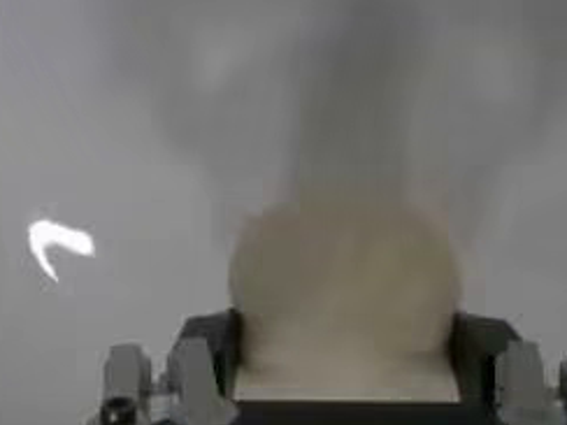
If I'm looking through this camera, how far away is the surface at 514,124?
30.0 centimetres
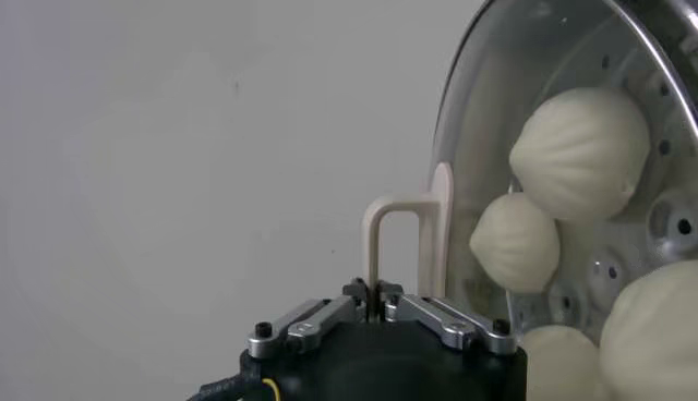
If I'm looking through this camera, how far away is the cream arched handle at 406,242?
51.2 centimetres
